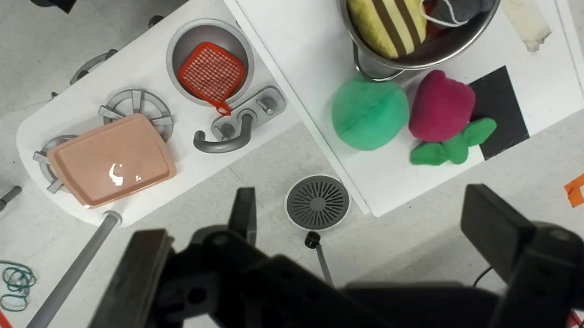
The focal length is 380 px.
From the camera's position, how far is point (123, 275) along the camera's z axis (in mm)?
98

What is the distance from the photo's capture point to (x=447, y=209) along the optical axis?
1.408 metres

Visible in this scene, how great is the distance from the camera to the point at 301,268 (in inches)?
3.70

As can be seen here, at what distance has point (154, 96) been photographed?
2.392 feet

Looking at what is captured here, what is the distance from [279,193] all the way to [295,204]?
0.220ft

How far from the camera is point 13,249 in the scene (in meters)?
1.394

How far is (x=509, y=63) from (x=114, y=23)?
1.049 metres

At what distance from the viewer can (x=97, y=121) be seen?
2.443ft

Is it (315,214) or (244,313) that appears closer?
(244,313)

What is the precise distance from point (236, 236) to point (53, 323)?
1.863 metres

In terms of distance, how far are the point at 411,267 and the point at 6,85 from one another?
152.8 cm

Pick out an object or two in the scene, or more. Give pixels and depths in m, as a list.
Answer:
- red checked pot holder (212, 72): 0.749 m
- pink tray (111, 161): 0.760 m

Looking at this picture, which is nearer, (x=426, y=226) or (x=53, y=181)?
(x=53, y=181)

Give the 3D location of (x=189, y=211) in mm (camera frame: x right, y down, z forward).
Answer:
(-365, 170, 1366)

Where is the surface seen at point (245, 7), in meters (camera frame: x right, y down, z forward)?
(-0.040, -0.136, 0.328)

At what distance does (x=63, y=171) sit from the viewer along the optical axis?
75.8 cm

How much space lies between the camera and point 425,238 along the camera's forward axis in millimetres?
1462
